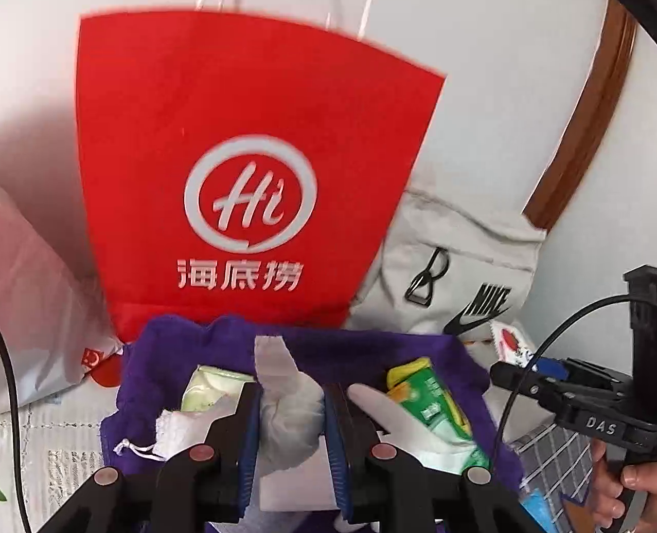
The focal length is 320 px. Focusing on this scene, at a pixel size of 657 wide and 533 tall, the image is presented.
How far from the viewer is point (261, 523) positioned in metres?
0.152

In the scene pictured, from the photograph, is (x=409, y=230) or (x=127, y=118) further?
(x=409, y=230)

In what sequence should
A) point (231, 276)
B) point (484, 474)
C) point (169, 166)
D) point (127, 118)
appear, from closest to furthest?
point (484, 474)
point (127, 118)
point (169, 166)
point (231, 276)

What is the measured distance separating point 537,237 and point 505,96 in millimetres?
217

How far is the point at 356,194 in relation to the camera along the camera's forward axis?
0.220 m

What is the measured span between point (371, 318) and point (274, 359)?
0.757 feet

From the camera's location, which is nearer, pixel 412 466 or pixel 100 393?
pixel 412 466

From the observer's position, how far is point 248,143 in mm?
172

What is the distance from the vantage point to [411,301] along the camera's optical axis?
0.321 metres

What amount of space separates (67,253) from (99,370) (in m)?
0.142

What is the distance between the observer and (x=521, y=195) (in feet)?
1.813

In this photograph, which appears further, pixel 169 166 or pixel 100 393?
pixel 100 393

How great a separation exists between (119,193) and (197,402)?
159mm

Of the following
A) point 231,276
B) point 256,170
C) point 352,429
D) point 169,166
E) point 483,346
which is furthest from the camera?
point 483,346

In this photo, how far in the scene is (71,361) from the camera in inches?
7.29

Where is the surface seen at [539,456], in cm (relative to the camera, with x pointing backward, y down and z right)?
(-28.0, 22.1, 27.9)

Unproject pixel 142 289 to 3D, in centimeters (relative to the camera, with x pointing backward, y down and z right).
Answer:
(-21.6, 1.4, -14.4)

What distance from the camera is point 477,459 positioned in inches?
8.91

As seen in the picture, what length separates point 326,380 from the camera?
0.929 feet

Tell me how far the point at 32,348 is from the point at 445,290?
380 mm

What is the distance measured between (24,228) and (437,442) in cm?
35.6

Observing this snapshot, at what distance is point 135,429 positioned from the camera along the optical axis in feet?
0.525

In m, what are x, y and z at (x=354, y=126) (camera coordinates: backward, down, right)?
(-0.186, -0.089, 0.018)
